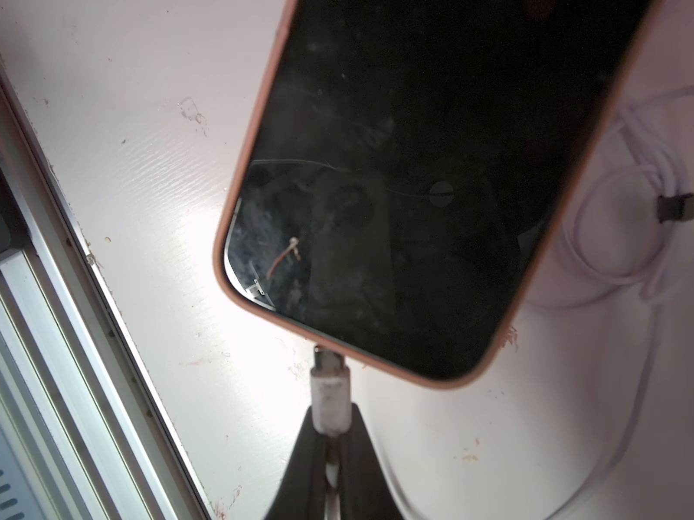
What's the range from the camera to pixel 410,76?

2.8 inches

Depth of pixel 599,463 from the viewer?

8.3 inches

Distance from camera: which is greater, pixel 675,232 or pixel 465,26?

pixel 675,232

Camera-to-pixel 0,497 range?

7.7 inches

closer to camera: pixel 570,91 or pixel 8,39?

pixel 570,91

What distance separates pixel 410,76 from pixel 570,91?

1.4 inches

